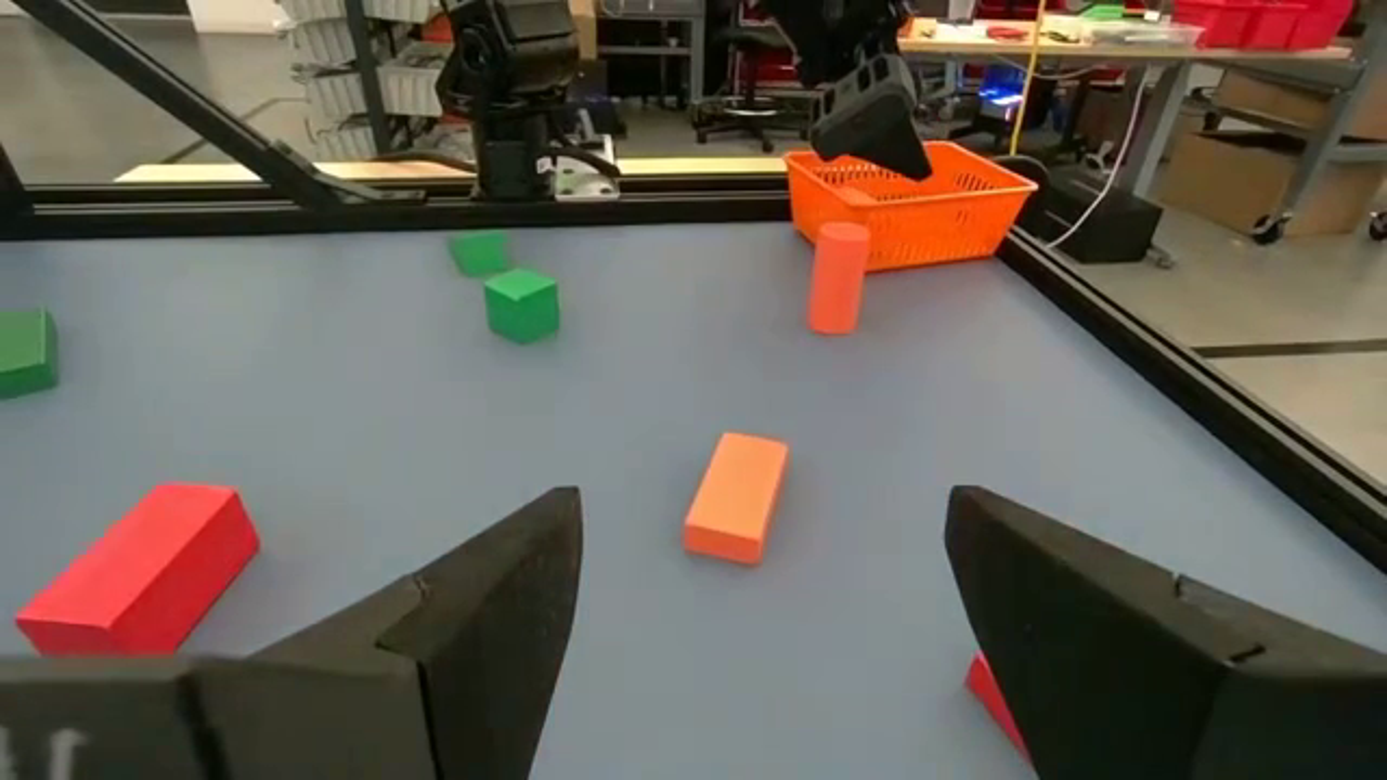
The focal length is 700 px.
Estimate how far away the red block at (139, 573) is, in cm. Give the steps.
Physical span ≈ 4.2 cm
Endpoints: (104, 535), (191, 631)
Apparent span = √((191 − 104)² + (631 − 535)²) = 130 px
Depth = focal length × physical span / apparent span = 700 × 4.2 / 130 = 22.6 cm
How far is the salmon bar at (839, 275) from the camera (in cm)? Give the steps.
Physical span ≈ 6.5 cm
Endpoints: (837, 335), (841, 222)
Apparent span = √((841 − 837)² + (335 − 222)²) = 113 px
Depth = focal length × physical span / apparent span = 700 × 6.5 / 113 = 40.3 cm
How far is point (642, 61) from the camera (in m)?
3.702
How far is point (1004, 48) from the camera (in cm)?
211.6
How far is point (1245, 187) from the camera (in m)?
2.929
